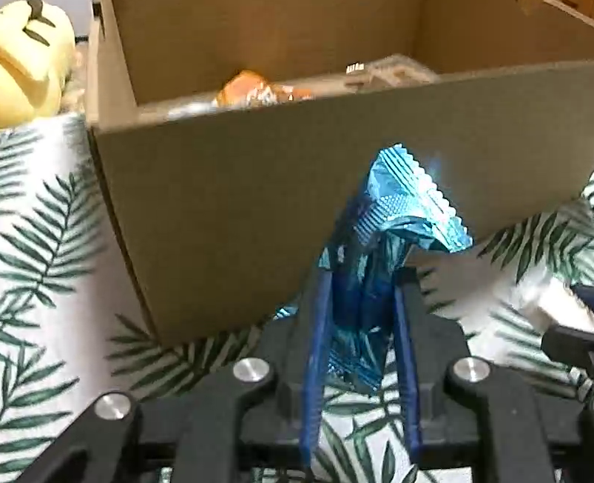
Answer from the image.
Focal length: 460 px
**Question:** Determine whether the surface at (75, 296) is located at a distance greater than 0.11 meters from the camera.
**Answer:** Yep

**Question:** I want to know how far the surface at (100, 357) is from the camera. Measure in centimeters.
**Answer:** 20.2 centimeters, roughly.

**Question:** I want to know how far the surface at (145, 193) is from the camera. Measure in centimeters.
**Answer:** About 13.9 centimeters from the camera.

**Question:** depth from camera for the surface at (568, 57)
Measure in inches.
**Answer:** Roughly 10.4 inches from the viewpoint.

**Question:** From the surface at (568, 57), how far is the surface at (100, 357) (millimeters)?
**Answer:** Close to 348 millimeters.

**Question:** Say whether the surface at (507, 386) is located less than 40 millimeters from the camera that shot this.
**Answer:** Nope

